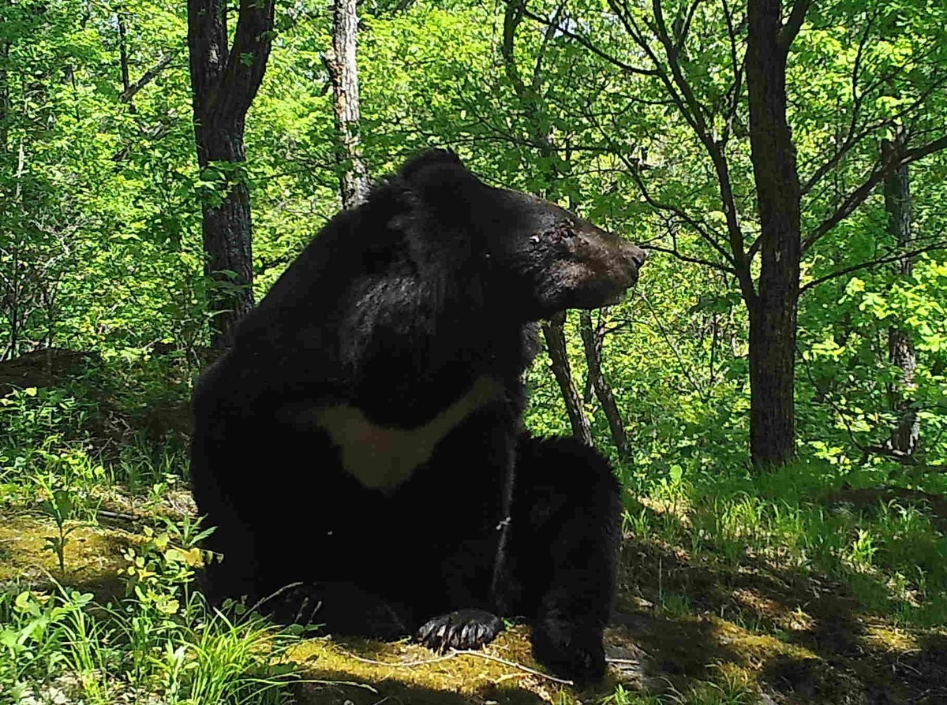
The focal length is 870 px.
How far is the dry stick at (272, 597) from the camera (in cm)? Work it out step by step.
Edges: (248, 607), (302, 584)
Real span ≈ 18.3 cm
Span in the image = √((302 - 248)² + (607 - 584)²) = 59 px
Depth = focal length × real span / span in the image = 870 × 18.3 / 59 = 269.8 cm
